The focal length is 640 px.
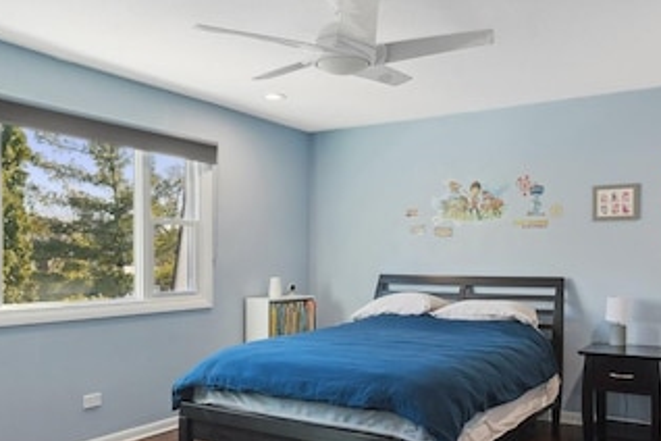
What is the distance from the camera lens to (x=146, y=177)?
475cm

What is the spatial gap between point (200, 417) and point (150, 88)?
93.7 inches

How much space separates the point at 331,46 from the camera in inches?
110

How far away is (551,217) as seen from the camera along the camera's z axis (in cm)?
493

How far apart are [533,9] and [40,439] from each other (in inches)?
145

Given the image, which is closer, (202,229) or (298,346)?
(298,346)

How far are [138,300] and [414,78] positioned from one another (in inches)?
97.8

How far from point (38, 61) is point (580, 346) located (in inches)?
164

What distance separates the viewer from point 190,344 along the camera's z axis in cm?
488

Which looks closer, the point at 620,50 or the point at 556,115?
the point at 620,50

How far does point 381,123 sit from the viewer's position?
19.1ft

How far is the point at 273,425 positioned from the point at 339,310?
107 inches

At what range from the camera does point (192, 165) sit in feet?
16.9

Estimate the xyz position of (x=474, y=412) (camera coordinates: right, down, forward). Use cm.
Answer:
(72, 96, 306)

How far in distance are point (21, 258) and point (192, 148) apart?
1.54 meters

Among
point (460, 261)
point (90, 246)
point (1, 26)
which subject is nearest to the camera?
point (1, 26)

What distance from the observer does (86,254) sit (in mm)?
4346

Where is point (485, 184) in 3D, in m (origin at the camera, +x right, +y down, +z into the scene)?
(1.28, -0.28, 5.25)

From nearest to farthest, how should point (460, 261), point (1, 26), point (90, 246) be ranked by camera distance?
point (1, 26) → point (90, 246) → point (460, 261)

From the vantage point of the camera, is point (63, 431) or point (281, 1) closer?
point (281, 1)

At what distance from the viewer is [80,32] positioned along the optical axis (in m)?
3.65

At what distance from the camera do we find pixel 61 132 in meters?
4.13

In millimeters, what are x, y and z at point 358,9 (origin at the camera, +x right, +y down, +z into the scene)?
(125, -892, 2852)
